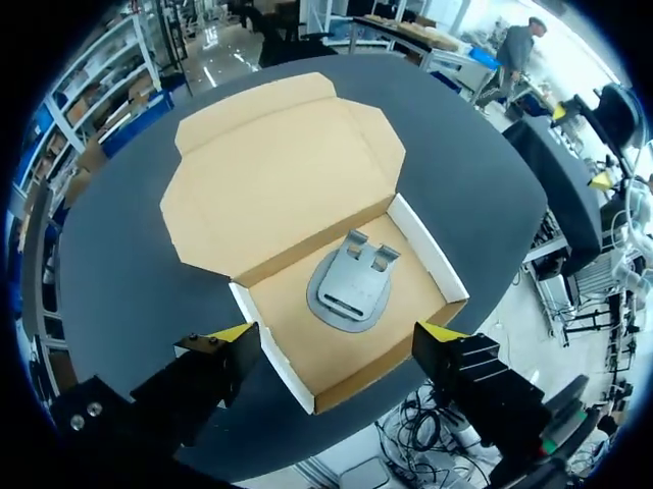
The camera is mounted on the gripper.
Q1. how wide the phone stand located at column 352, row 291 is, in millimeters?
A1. roughly 87 millimeters

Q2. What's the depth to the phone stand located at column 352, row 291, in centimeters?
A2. The phone stand located at column 352, row 291 sits about 22.0 centimeters away.

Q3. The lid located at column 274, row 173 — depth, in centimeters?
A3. 19.5 centimeters from the camera.

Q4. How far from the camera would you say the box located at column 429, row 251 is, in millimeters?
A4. The depth is 234 millimeters.

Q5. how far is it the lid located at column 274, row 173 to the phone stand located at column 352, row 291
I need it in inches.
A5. Estimated: 5.6 inches.

